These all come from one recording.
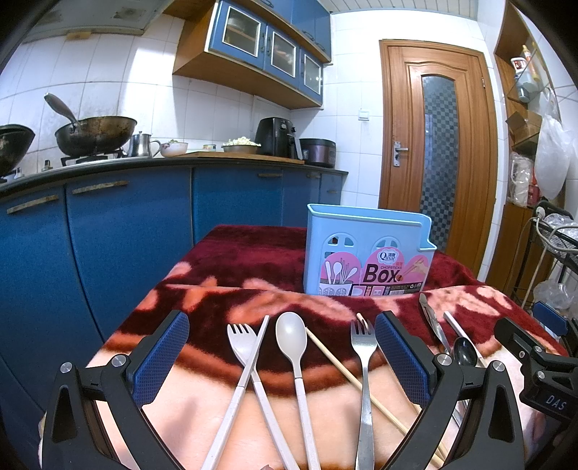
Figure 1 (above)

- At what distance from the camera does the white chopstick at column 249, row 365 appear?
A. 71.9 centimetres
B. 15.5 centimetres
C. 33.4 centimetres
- B
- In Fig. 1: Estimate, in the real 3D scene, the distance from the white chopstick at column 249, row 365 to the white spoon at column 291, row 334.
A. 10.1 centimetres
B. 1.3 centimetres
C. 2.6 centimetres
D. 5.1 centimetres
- D
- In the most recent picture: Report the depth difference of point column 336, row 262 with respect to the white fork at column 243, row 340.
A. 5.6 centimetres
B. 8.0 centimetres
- B
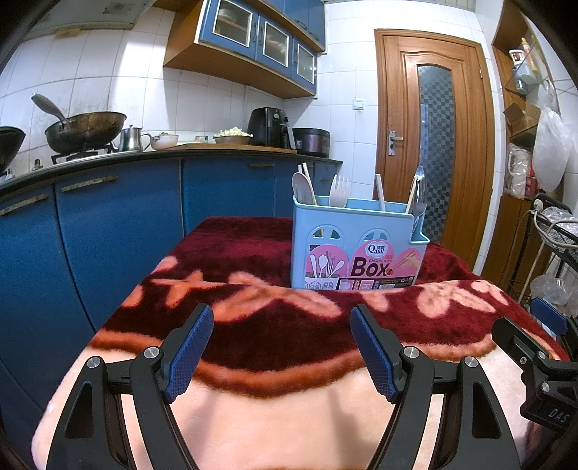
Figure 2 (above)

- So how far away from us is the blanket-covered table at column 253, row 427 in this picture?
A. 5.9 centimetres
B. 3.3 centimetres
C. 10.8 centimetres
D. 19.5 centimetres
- C
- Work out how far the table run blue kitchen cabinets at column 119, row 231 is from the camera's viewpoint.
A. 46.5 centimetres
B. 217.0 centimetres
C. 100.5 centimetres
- A
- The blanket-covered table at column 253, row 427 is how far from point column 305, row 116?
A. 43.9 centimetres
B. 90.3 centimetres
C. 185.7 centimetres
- C
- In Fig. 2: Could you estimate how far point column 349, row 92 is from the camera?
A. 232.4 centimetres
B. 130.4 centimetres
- B
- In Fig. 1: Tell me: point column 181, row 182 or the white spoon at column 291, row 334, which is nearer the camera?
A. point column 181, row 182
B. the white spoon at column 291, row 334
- B
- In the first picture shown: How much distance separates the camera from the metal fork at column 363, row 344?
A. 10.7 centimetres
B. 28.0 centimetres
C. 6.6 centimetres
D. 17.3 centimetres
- D
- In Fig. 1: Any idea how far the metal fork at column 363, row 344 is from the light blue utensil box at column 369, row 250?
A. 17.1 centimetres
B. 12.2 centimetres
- B
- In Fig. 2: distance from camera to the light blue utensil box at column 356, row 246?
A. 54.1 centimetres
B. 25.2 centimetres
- B
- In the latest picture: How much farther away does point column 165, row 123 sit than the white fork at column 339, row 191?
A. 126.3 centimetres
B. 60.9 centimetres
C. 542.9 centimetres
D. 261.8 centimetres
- B
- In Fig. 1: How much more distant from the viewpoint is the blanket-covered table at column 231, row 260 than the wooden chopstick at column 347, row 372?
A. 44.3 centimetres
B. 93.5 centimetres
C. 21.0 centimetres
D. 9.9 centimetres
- C
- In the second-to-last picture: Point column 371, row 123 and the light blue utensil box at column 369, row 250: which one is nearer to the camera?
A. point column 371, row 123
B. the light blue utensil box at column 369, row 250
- B
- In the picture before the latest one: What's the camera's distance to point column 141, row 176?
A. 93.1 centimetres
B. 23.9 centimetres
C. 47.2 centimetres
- C
